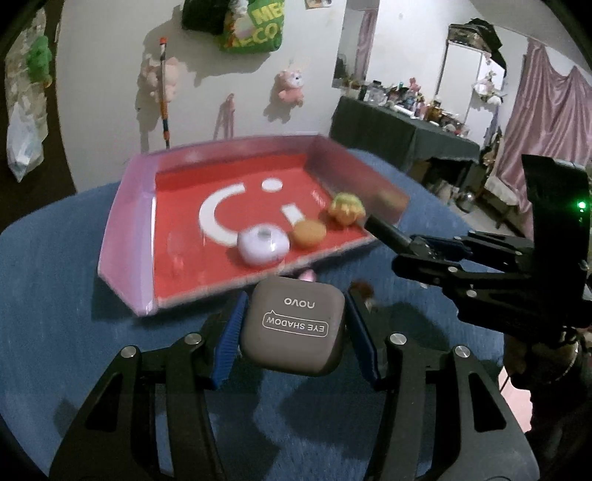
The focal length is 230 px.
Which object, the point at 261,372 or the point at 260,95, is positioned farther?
the point at 260,95

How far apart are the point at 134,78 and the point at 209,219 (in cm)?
118.0

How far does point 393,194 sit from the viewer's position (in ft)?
0.88

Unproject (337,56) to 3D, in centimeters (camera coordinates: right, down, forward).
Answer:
(28.8, -120.1, 116.3)

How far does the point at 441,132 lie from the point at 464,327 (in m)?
1.42

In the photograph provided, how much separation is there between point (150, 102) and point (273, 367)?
135.5cm

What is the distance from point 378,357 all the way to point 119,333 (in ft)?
0.68

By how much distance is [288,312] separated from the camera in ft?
0.34

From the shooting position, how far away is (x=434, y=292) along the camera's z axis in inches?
8.95

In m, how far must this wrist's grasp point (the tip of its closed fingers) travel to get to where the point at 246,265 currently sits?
0.11

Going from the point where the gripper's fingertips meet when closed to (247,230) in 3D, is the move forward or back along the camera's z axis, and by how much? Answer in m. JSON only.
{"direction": "forward", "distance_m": 0.099}

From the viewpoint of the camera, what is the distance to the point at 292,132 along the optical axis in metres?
1.44

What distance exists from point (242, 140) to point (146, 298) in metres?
0.26

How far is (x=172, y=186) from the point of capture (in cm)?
30.5

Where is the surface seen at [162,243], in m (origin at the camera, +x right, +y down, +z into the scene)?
(-0.152, 0.008, 0.233)

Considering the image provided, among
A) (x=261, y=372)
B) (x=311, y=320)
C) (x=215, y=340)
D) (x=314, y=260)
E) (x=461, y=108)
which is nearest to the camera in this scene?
(x=215, y=340)

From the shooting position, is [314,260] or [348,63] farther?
[348,63]

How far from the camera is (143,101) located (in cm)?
86.5

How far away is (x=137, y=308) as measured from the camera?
0.15 m

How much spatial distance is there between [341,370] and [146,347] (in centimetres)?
16.3

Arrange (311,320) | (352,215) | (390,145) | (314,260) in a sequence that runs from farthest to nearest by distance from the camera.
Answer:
1. (390,145)
2. (352,215)
3. (314,260)
4. (311,320)

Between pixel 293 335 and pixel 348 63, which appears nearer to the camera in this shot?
pixel 293 335

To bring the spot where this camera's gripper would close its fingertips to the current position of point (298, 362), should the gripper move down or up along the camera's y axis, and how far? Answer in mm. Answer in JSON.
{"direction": "down", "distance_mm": 20}

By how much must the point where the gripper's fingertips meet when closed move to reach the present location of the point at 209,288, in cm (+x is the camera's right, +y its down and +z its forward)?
(-6.3, 0.4, 2.8)

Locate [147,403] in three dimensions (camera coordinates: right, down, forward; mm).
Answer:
(-48, 55, 48)

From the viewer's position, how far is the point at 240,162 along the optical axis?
339mm

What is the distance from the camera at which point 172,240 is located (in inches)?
8.94
